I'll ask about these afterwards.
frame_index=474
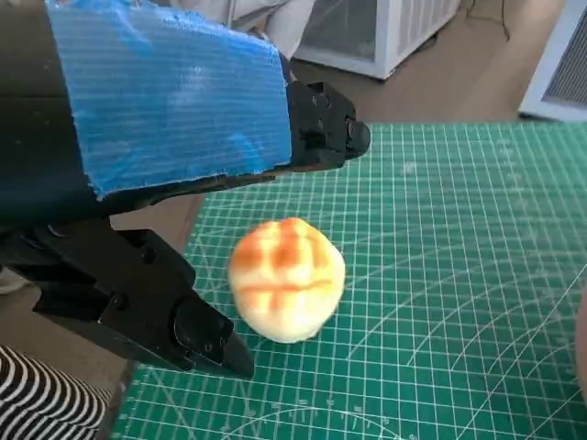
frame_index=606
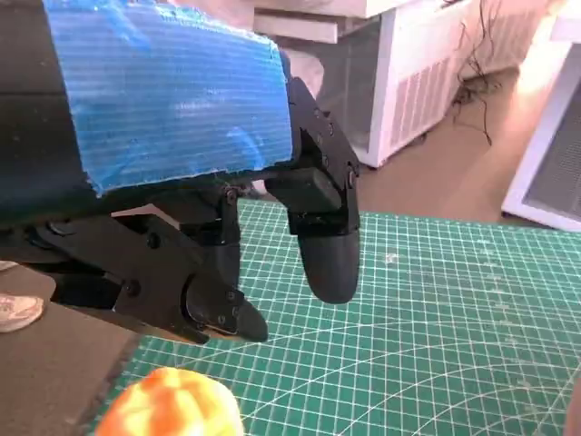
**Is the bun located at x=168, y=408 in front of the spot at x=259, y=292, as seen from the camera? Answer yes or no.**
yes

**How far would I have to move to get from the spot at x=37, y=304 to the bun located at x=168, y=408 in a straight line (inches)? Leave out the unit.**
7.8

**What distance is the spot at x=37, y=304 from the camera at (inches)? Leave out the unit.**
11.3

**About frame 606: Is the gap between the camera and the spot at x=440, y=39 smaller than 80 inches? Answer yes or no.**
yes

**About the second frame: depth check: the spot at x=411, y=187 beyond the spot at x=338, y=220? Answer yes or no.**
yes

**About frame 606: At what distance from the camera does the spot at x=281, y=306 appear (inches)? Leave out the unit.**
10.9

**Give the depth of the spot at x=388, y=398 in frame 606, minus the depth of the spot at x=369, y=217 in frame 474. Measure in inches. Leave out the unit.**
-2.5

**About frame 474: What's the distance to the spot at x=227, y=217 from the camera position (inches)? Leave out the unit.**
11.9

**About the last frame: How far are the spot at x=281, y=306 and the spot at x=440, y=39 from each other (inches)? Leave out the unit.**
65.8

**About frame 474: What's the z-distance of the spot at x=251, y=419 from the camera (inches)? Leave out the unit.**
8.1

